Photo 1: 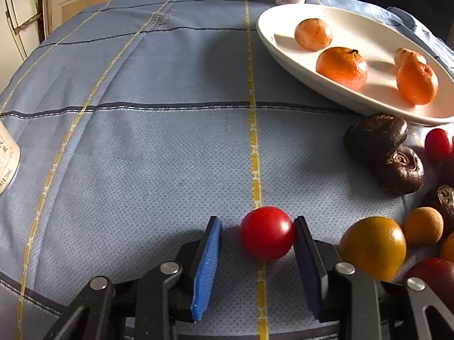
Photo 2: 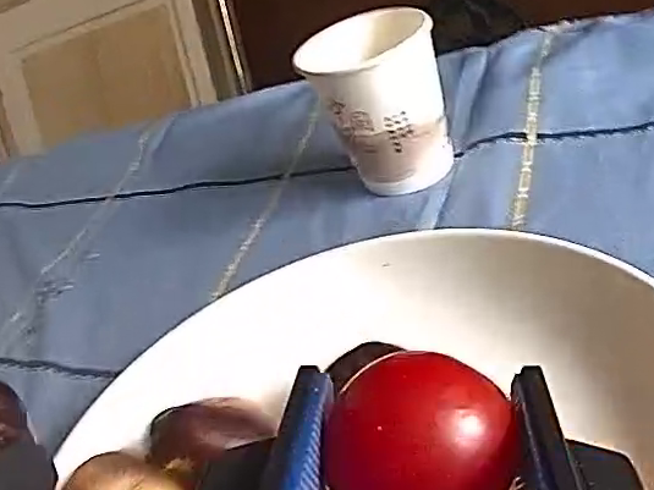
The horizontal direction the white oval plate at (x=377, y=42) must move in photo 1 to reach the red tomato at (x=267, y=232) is left.
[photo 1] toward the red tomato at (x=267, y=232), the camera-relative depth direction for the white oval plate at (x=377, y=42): closer
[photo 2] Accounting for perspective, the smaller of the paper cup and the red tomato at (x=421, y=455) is the red tomato.
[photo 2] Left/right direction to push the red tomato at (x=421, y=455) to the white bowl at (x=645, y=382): right.
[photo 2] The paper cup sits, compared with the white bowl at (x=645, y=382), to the left in the photo.
